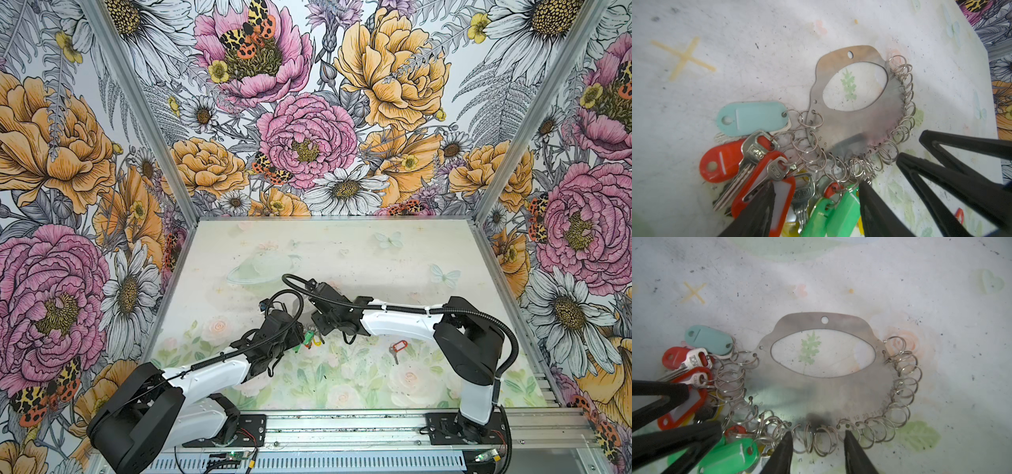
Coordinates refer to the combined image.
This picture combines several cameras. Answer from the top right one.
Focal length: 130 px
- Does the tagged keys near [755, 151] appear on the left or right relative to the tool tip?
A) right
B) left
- B
